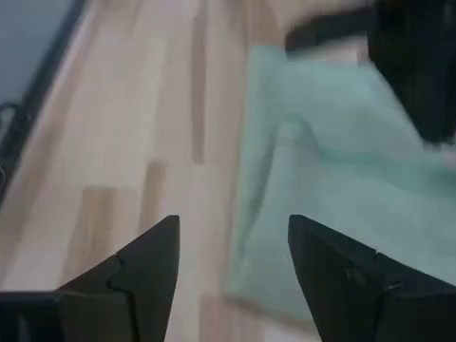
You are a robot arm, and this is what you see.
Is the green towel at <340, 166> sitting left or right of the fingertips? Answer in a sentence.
Relative to the gripper, the green towel at <340, 166> is on the right.
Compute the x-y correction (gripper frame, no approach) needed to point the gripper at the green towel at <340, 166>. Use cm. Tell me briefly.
The gripper should go 10.4 cm right and 3.1 cm down.
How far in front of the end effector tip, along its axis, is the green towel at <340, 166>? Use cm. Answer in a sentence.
The along-axis distance from the fingertips to the green towel at <340, 166> works out to 15.1 cm.
